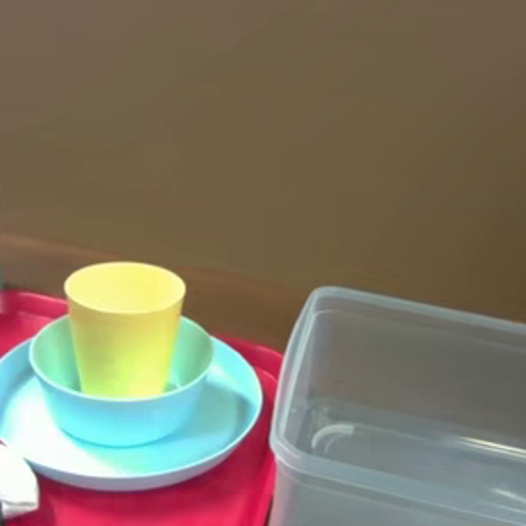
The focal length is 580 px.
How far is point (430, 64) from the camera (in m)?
0.522
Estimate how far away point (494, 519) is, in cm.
22.5
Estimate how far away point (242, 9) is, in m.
0.531
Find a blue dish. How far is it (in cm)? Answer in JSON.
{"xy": [121, 406], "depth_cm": 33.2}
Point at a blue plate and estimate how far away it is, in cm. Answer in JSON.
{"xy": [223, 429], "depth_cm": 38.6}
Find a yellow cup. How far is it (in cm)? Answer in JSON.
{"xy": [127, 329], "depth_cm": 34.4}
